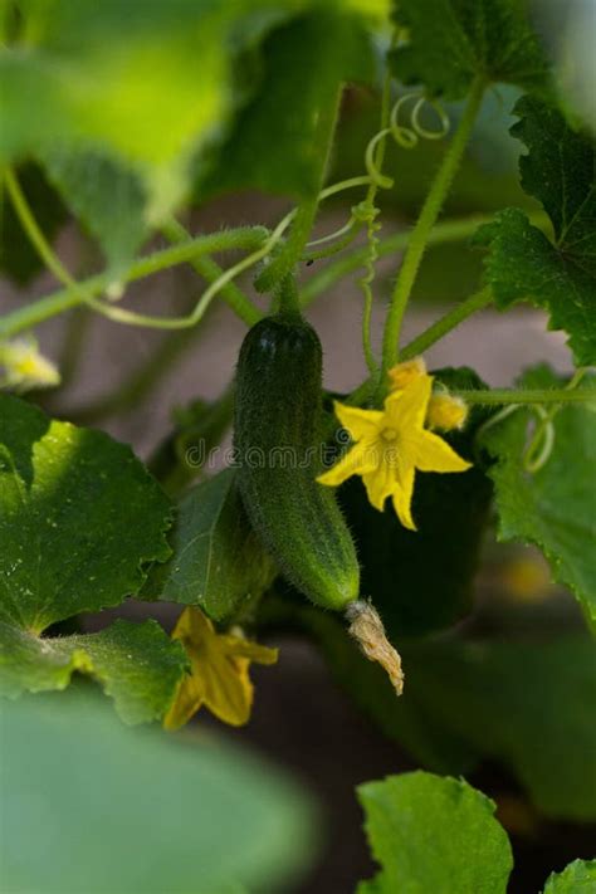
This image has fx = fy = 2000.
The thick vine stem at (426,224) width (centimeters)?

0.5 centimeters

How much jaw opening does the yellow cucumber flower at (392,448) require (centimeters)?

4.1 centimeters

Along whichever side is longest, how long is the small young cucumber at (289,462) (centimeters)?

8.8 centimeters

Judging by the image, how wide do you think the small young cucumber at (289,462) is (centimeters)?

2.5 centimeters

Compute the real length of the thick vine stem at (426,224). [centimeters]

9.6 centimeters

